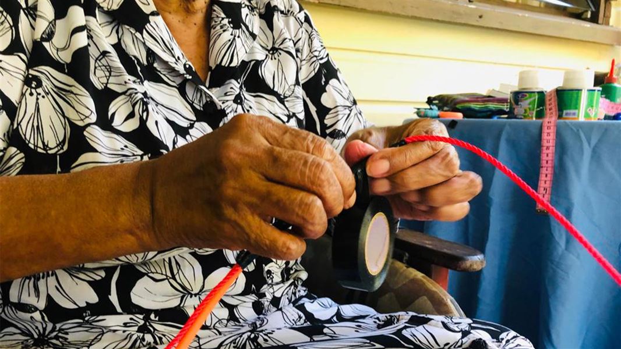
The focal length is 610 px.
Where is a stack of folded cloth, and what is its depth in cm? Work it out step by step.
Position in the image: (471, 104)
Edges: (427, 101), (508, 107)
Size in pixels = √((508 - 427)² + (107 - 101)²) = 81 px
Physical size ≈ 12.9 cm
Distance from the camera = focal length · physical size / size in pixels = 610 · 12.9 / 81 = 97.1 cm
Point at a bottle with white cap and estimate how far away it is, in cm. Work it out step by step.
Position in the image: (579, 96)
Edges: (577, 120), (579, 70)
Size in pixels = √((579 - 577)² + (120 - 70)²) = 50 px
Physical size ≈ 6.5 cm
Distance from the camera = focal length · physical size / size in pixels = 610 · 6.5 / 50 = 79.3 cm
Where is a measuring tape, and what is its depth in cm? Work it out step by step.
Position in the image: (547, 148)
Edges: (543, 213), (553, 90)
Size in pixels = √((553 - 543)² + (213 - 90)²) = 123 px
Physical size ≈ 15.4 cm
Distance from the camera = focal length · physical size / size in pixels = 610 · 15.4 / 123 = 76.4 cm
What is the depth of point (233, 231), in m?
0.43
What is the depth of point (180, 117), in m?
0.60
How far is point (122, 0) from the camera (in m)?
0.58
